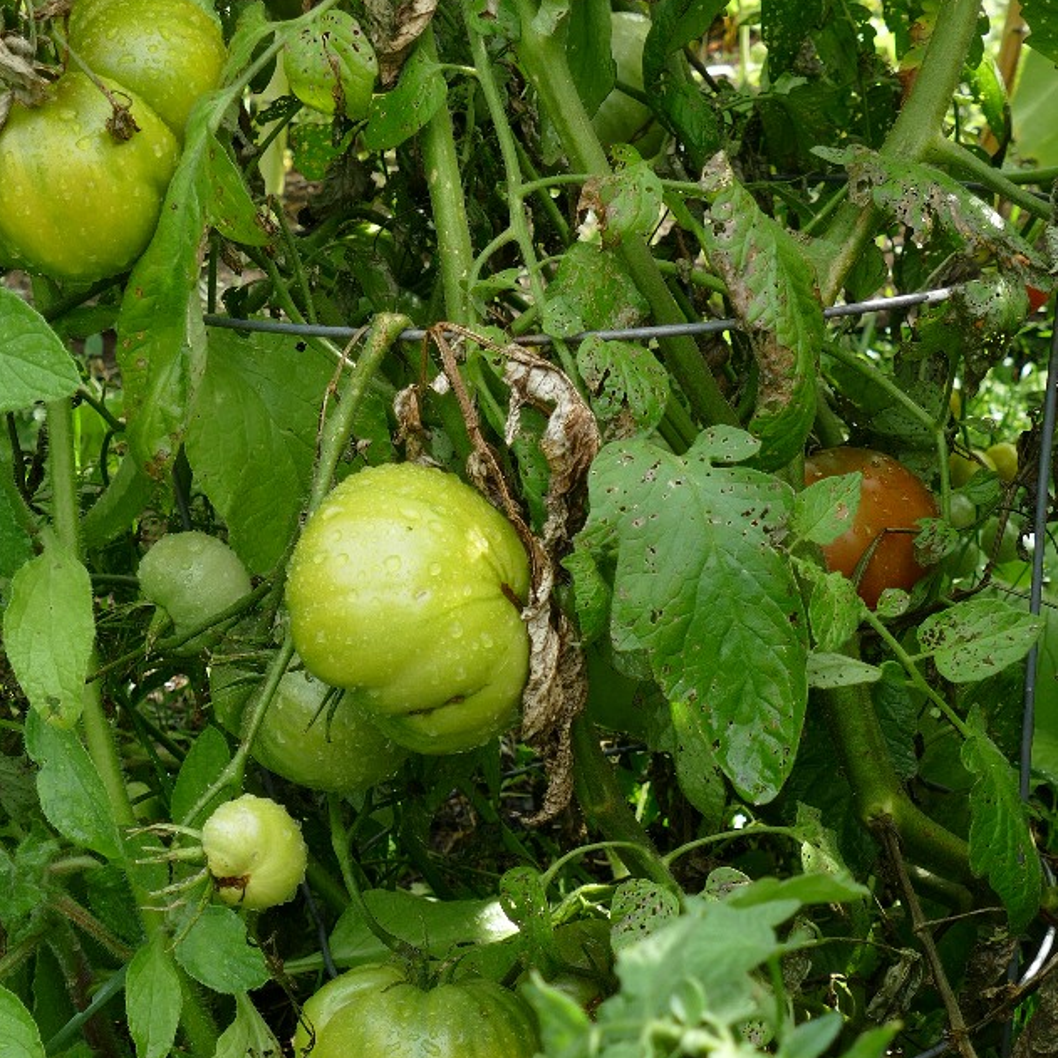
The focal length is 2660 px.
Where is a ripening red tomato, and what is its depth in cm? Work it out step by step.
Location: (876, 522)
Edge pixels: (860, 448), (891, 587)
Size in the image = √((891 − 860)² + (587 − 448)²) = 142 px
Actual size ≈ 5.0 cm
Distance from the camera = focal length × actual size ÷ size in the image = 2660 × 5.0 ÷ 142 = 93.7 cm
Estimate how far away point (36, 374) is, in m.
0.78
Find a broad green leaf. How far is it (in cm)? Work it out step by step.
Location: (708, 602)
Edge pixels: (643, 440), (777, 792)
Size in the image = √((777 − 643)² + (792 − 440)²) = 377 px
Actual size ≈ 10.9 cm
Distance from the camera = focal length × actual size ÷ size in the image = 2660 × 10.9 ÷ 377 = 76.9 cm
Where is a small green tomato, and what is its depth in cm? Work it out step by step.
Location: (254, 852)
Edge pixels: (233, 800), (275, 904)
Size in the image = √((275 − 233)² + (904 − 800)²) = 112 px
Actual size ≈ 3.3 cm
Distance from the camera = focal length × actual size ÷ size in the image = 2660 × 3.3 ÷ 112 = 78.4 cm
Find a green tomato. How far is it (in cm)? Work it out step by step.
Location: (416, 604)
Edge pixels: (359, 473), (478, 746)
Size in the image = √((478 − 359)² + (746 − 473)²) = 298 px
Actual size ≈ 8.7 cm
Distance from the camera = focal length × actual size ÷ size in the image = 2660 × 8.7 ÷ 298 = 77.7 cm
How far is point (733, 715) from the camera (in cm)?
77.6
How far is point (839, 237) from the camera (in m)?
0.89
